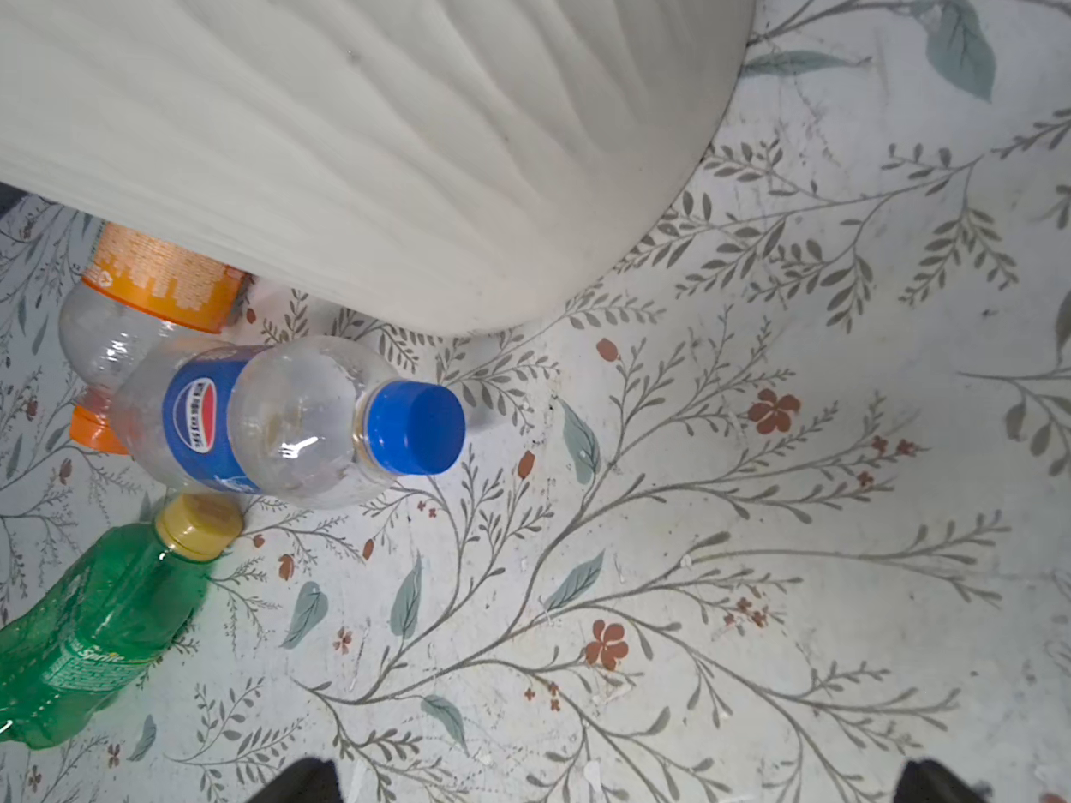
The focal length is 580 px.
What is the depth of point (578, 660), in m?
0.20
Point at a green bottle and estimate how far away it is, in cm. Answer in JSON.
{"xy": [56, 665], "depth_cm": 25.7}
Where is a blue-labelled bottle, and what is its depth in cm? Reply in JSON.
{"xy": [302, 422], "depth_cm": 19.6}
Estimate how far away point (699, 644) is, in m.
0.18
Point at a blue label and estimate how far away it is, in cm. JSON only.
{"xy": [199, 391], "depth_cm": 21.2}
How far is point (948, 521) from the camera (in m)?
0.16
